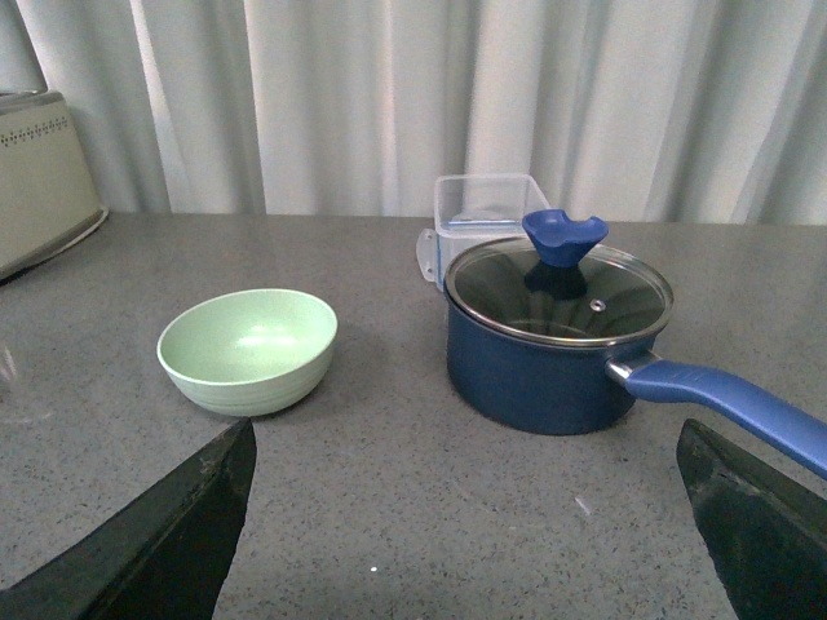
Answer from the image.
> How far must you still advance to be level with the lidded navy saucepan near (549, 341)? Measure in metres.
0.201
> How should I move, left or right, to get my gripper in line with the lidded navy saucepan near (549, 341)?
right
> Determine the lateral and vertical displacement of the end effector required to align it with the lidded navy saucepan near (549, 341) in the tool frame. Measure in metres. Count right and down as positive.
[0.078, 0.109]
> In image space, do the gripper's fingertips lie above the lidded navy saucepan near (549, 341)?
no
